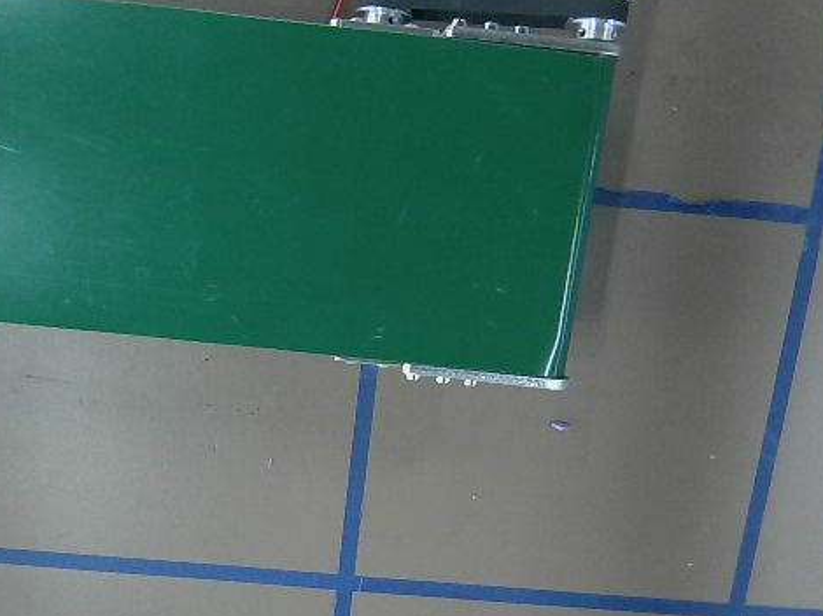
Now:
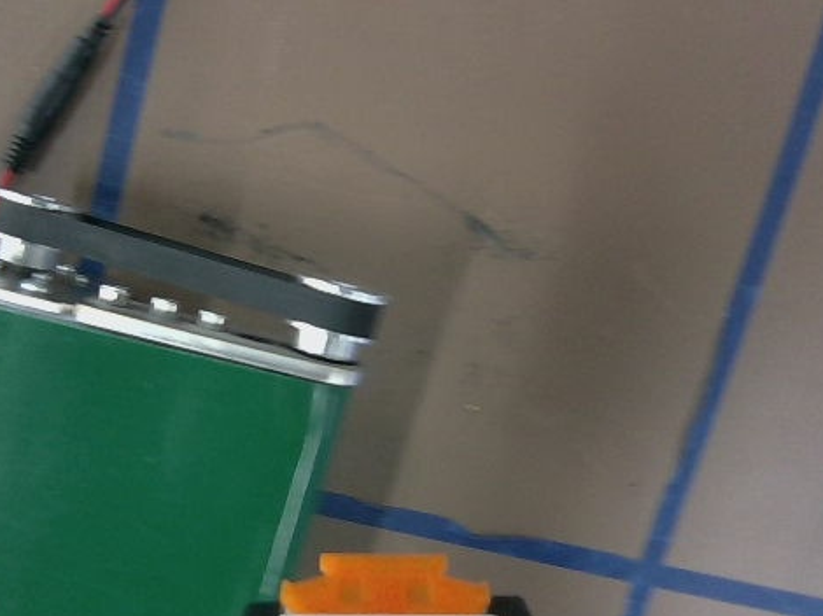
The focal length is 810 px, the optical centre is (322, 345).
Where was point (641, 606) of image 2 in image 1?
[818, 241]
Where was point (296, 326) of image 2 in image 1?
[578, 21]
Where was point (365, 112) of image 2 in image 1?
out of view
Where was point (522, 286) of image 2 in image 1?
[698, 14]
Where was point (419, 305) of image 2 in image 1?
[627, 39]
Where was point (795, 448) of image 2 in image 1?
out of view
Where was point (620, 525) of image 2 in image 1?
[792, 182]
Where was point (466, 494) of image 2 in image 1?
[677, 174]
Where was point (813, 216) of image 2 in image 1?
out of view
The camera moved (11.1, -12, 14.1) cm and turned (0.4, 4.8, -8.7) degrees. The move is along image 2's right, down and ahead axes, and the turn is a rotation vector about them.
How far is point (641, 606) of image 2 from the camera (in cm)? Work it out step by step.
In image 1: (818, 241)
Lens distortion: small
Corrected for the turn = (818, 241) rotated by (-0.4, -4.8, 8.7) degrees = (738, 319)
Parallax in y = 319 − 606 = -287 px
Pixels from centre = 319 − 345 = -26 px
Depth = (focal length × move down − pixels from centre × move ahead) ÷ parallax = (810 × (-12) − (-26) × 14.1) ÷ (-287) = (-9720 − (-366.6)) ÷ (-287) = -9353.4 ÷ (-287) = 32.6 cm
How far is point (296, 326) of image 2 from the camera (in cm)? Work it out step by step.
In image 1: (578, 21)
Lens distortion: small
Corrected for the turn = (578, 21) rotated by (-0.4, -4.8, 8.7) degrees = (549, 72)
Parallax in y = 72 − 326 = -254 px
Pixels from centre = 72 − 345 = -273 px
Depth = (focal length × move down − pixels from centre × move ahead) ÷ parallax = (810 × (-12) − (-273) × 14.1) ÷ (-254) = (-9720 − (-3849.3)) ÷ (-254) = -5870.7 ÷ (-254) = 23.1 cm
